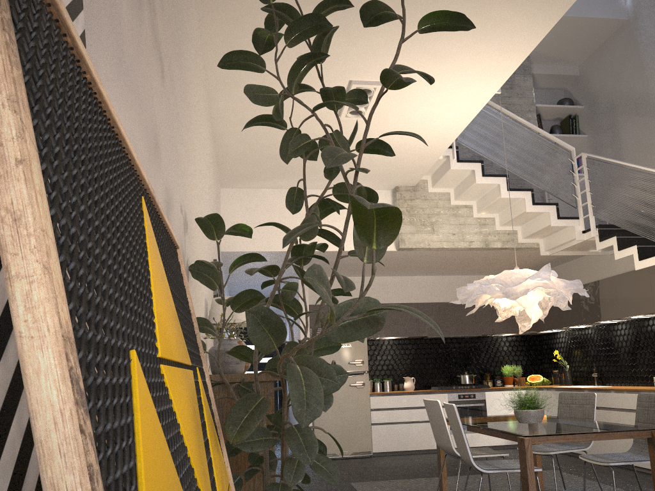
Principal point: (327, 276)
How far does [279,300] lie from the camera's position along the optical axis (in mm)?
2572

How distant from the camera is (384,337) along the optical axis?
8.75m

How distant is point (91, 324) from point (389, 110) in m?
5.04

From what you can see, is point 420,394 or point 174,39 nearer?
point 174,39

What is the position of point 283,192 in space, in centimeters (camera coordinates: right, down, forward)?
(-56, -108, 729)

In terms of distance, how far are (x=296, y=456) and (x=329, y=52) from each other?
134 inches

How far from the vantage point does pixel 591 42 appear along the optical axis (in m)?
7.67

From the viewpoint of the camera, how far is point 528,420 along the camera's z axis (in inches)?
179

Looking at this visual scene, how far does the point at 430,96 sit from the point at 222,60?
3.27m

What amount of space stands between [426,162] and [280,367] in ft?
17.3

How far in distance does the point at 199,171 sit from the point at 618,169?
4515 millimetres

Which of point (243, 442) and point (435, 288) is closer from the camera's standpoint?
point (243, 442)

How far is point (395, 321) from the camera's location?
28.7 feet

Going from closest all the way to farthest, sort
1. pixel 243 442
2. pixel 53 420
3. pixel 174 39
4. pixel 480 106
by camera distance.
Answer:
pixel 53 420 → pixel 243 442 → pixel 174 39 → pixel 480 106

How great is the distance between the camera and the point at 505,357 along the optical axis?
926cm

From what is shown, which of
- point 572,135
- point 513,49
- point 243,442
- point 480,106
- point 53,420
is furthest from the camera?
point 572,135

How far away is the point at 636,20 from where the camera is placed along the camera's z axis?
703cm

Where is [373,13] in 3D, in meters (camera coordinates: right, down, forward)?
(0.17, -0.94, 2.02)

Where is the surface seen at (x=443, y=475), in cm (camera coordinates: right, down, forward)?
(108, 185, 526)

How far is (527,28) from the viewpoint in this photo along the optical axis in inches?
160

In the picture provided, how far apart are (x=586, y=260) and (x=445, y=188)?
2470mm

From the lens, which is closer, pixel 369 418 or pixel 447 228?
pixel 447 228

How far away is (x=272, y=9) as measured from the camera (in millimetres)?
2406
